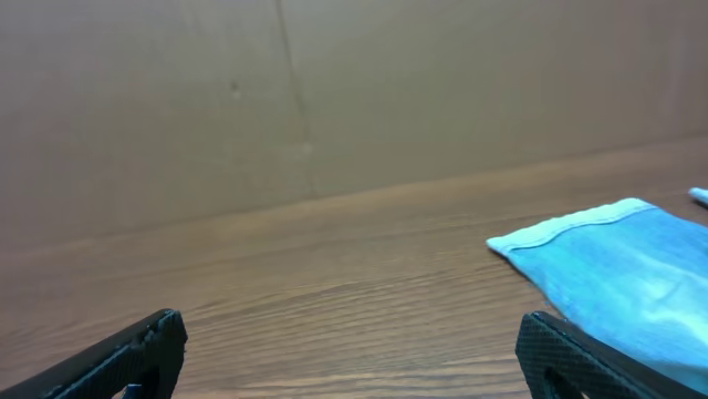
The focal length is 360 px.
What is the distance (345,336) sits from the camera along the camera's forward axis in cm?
34.1

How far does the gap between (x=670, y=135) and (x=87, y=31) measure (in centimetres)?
96.0

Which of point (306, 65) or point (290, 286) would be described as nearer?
point (290, 286)

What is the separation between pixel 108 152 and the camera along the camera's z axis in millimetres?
626

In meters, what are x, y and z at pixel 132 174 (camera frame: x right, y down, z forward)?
(-0.393, -0.043, 0.642)

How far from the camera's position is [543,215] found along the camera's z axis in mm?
461

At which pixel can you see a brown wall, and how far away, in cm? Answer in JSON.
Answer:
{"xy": [331, 100], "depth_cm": 58.8}

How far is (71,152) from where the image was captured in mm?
627

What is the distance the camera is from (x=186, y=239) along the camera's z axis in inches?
23.65

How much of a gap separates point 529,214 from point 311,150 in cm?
35.3

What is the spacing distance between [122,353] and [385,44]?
0.564 m

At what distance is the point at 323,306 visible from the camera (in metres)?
0.385

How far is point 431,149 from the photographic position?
61.5 cm

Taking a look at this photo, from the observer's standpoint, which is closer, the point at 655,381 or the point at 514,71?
the point at 655,381

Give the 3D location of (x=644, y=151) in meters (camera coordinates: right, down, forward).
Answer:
(0.470, -0.075, 0.568)

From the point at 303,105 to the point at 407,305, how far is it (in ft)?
1.222

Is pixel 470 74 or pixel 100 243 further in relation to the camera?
pixel 100 243

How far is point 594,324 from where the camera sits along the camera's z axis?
0.963 feet
